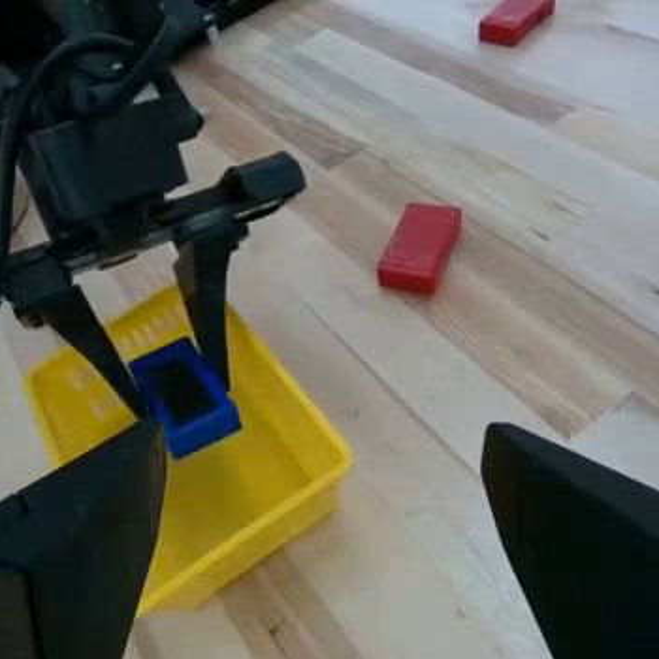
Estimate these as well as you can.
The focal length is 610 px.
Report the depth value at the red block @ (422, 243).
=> About 37.2 centimeters
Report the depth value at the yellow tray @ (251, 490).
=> About 31.6 centimeters
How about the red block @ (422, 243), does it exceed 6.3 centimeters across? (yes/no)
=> No
